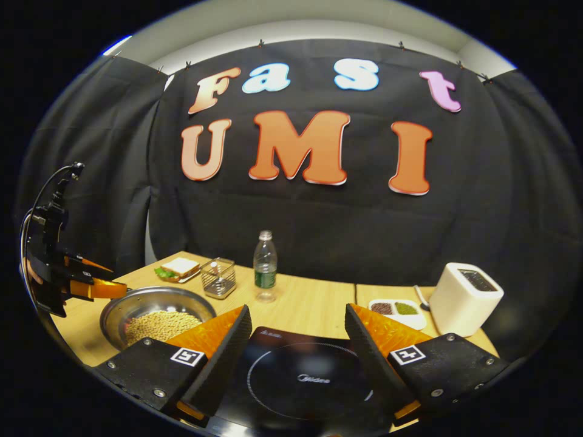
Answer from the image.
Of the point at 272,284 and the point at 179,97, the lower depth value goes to the point at 272,284.
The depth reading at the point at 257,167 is 72.1 centimeters.
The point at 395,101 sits 53.0 centimeters from the camera.
